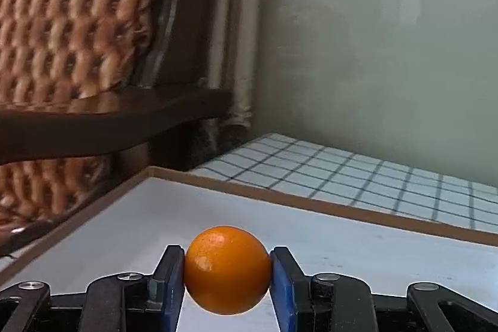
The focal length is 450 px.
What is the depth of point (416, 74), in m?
0.656
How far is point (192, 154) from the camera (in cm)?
74.5
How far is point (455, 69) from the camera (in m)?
0.625
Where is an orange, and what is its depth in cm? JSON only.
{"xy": [226, 264], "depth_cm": 13.4}
